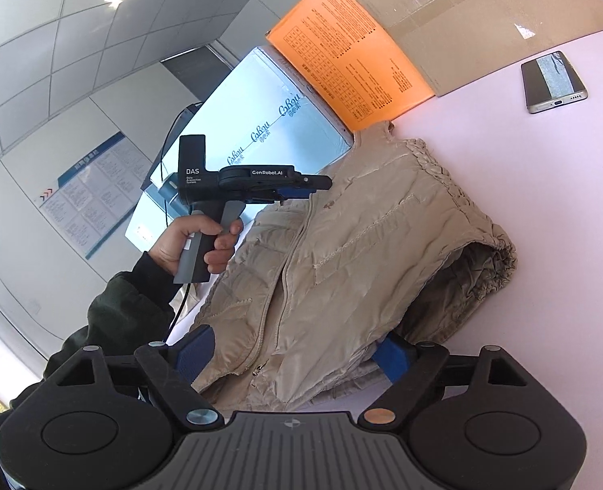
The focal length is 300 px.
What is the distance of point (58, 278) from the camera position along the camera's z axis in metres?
1.897

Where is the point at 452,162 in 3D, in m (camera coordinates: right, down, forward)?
(0.151, -0.083, 0.268)

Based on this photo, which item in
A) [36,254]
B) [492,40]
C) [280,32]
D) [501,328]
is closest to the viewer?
[501,328]

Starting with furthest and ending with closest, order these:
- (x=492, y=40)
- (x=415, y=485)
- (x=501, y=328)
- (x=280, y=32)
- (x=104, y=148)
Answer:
1. (x=104, y=148)
2. (x=280, y=32)
3. (x=492, y=40)
4. (x=501, y=328)
5. (x=415, y=485)

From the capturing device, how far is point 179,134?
685mm

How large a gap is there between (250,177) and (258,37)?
15.943ft

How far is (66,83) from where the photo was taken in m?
1.906

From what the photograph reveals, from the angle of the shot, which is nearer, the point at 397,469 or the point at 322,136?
the point at 397,469

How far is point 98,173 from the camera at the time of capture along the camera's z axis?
2402mm

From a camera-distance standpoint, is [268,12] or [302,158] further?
[268,12]

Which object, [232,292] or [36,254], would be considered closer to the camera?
[232,292]

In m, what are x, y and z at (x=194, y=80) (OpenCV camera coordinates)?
(-1.475, -2.347, 3.622)

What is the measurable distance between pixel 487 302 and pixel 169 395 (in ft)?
0.498

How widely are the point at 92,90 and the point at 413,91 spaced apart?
3489 mm

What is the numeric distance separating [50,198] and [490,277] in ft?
9.948

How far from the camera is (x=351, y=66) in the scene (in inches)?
19.15

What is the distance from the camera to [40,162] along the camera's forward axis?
1972mm

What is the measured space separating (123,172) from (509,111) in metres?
3.148

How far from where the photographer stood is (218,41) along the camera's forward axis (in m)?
4.036

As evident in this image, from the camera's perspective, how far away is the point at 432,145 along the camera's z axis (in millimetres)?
329

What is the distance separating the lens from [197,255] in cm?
37.1

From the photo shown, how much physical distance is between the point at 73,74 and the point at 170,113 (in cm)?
141.4

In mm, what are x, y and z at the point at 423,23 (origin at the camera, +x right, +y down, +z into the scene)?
(191, -343, 344)
